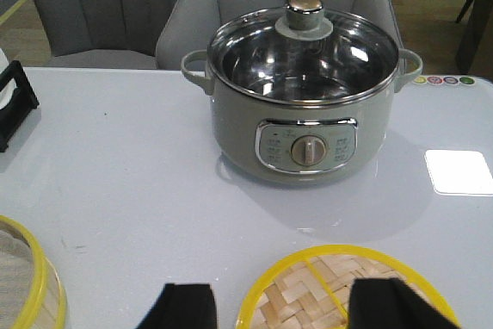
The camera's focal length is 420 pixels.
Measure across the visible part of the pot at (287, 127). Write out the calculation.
Real size ≈ 25.2 cm
Edge pixels: (210, 43), (383, 137)
Size in the image = √((383 - 210)² + (137 - 43)²) = 197 px
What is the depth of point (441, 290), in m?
0.47
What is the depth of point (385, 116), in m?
0.53
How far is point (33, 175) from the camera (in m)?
0.58
